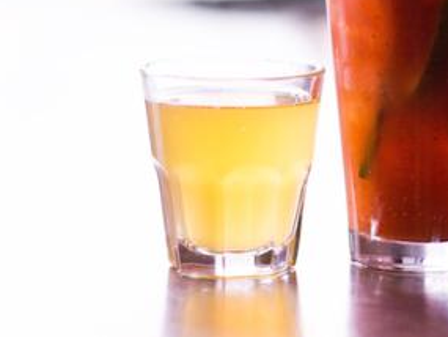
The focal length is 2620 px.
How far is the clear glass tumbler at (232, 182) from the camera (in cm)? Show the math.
Opposite edges: (232, 62), (232, 278)
Actual size ≈ 8.6 cm
Apparent size = 278 - 62 = 216 px
Depth = focal length × actual size / apparent size = 2620 × 8.6 / 216 = 104.3 cm
